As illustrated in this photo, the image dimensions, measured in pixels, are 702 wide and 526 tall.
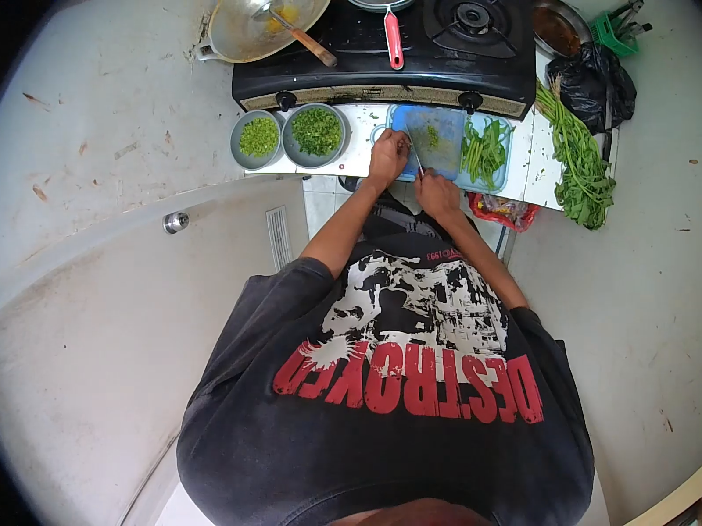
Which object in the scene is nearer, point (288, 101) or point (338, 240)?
point (338, 240)

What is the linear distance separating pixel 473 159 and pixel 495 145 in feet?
0.22

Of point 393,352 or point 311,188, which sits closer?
point 393,352

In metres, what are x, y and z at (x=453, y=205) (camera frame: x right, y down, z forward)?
(0.208, -0.121, 0.519)

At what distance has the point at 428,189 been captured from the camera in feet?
1.76

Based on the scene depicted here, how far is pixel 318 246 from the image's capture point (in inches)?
16.56

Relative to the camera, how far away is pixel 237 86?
51.8cm

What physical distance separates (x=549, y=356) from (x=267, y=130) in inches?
30.41

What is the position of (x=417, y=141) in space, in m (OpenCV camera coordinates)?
(0.150, -0.289, 0.577)

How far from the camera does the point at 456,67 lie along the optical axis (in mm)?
411

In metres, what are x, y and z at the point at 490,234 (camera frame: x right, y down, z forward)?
(0.837, -0.178, 1.478)

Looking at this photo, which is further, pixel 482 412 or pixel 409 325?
pixel 409 325

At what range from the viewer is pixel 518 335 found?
277mm

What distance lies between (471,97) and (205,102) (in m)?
0.60

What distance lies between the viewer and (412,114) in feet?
1.83

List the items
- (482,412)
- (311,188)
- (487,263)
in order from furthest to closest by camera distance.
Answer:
1. (311,188)
2. (487,263)
3. (482,412)

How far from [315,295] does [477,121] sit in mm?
551

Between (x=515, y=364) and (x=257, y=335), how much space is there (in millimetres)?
286

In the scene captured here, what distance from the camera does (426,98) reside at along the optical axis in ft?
1.62

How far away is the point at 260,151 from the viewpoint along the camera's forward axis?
2.221 ft

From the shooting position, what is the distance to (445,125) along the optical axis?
54.0cm

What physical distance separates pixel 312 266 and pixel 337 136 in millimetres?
384

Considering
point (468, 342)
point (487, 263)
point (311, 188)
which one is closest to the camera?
point (468, 342)
